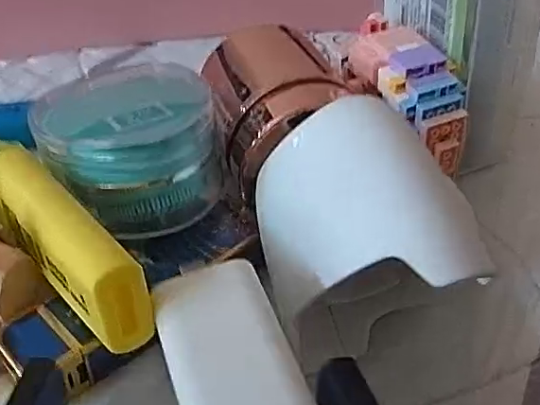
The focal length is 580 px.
If a divider is placed between the white cup-shaped housing and the shiny rose-gold canister, on which side of it in the image does the white cup-shaped housing end up, right or left?

right

Keeping the white cup-shaped housing visible while masking the shiny rose-gold canister, from which side of the image should a card slide in: right or left?

left

